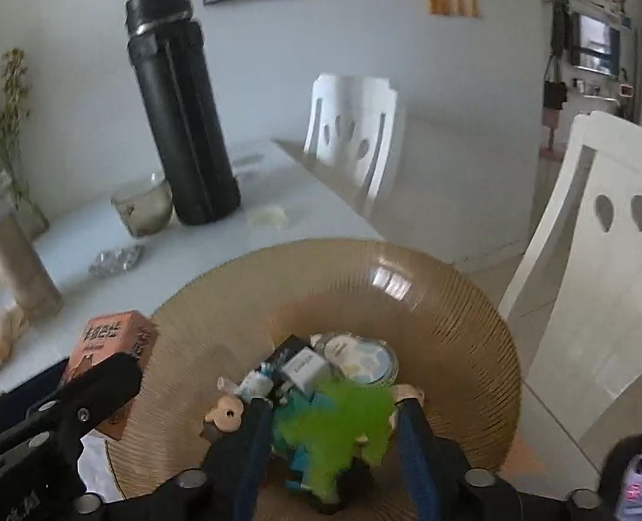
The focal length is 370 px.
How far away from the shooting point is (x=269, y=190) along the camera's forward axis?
0.638 m

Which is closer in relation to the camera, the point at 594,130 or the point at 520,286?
the point at 594,130

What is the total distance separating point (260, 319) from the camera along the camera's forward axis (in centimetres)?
31.2

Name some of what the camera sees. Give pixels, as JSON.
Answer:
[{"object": "blurred bright green toy", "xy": [345, 422]}]

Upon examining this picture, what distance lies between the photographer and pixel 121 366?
12.0 centimetres

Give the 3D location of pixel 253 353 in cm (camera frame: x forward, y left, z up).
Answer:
(29.5, 5.7, -7.7)

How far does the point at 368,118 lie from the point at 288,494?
2.030ft

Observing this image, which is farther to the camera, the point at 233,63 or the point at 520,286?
the point at 233,63

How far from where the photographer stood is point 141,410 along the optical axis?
217mm

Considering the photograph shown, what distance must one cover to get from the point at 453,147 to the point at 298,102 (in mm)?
573

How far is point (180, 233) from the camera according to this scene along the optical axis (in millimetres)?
552

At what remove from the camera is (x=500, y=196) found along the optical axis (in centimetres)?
139.5

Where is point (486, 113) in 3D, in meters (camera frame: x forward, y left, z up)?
(1.162, -0.590, 0.557)

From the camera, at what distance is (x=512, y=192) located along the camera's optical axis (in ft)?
4.617

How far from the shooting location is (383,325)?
29.0cm

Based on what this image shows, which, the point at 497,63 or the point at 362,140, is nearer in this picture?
the point at 362,140

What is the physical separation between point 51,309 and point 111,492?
338 millimetres

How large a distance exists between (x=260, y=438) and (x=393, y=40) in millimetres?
1127
